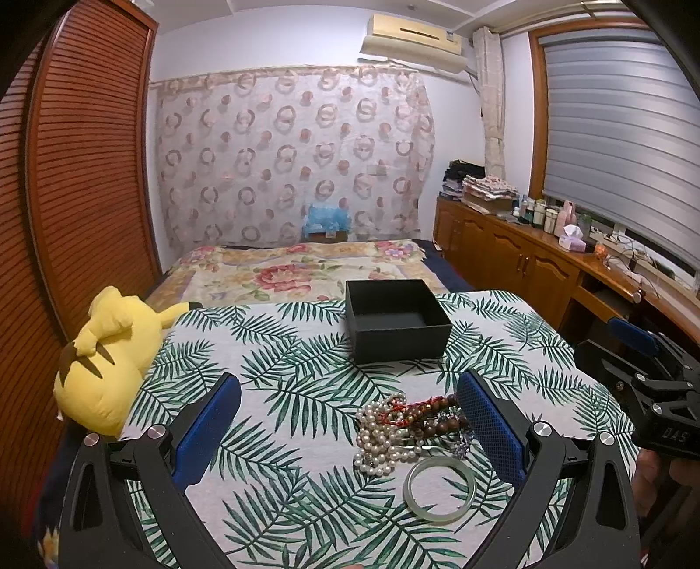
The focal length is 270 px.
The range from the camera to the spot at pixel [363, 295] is 0.432 m.
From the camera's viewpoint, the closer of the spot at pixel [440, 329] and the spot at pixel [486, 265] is the spot at pixel [440, 329].
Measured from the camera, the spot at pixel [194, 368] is 0.317 m away.
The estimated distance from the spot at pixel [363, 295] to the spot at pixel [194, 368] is 0.279 m.
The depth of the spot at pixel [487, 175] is 1.850 m.
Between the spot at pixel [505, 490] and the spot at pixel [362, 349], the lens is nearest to the spot at pixel [505, 490].
